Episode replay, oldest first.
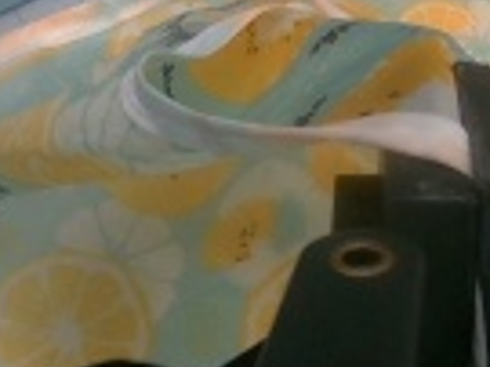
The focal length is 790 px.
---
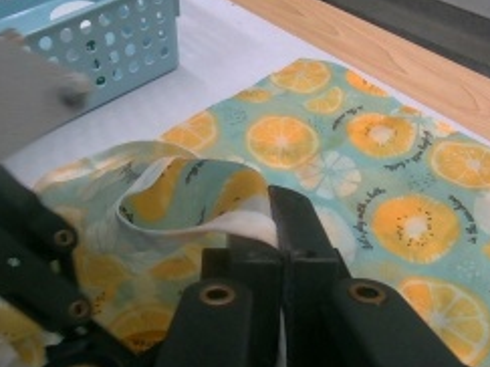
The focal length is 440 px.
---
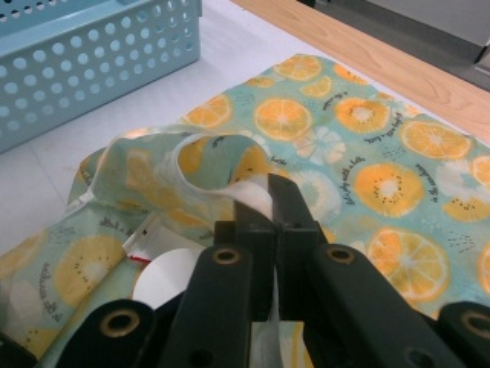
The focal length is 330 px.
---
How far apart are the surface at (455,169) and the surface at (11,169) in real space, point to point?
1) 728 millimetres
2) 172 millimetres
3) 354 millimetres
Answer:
3) 354 millimetres
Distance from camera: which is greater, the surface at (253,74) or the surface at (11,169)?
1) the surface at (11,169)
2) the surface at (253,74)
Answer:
2) the surface at (253,74)
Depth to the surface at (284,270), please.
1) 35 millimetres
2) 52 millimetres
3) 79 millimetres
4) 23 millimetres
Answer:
3) 79 millimetres
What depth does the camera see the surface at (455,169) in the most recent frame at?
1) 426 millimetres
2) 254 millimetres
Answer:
2) 254 millimetres
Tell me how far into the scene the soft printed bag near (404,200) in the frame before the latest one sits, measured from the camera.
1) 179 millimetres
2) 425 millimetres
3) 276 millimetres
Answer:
3) 276 millimetres
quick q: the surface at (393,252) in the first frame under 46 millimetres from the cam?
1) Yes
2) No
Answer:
2) No
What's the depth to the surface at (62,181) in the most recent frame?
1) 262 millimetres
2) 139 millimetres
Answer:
1) 262 millimetres
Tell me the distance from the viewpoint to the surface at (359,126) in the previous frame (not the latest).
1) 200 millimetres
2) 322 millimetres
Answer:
2) 322 millimetres
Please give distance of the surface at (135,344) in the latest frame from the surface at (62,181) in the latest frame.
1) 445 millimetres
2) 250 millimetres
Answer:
2) 250 millimetres
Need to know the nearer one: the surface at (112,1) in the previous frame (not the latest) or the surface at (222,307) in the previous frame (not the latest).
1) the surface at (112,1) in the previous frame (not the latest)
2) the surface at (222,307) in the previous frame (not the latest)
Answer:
2) the surface at (222,307) in the previous frame (not the latest)
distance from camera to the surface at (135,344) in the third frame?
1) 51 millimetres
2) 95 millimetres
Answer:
1) 51 millimetres
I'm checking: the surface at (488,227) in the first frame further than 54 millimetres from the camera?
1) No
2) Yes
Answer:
2) Yes
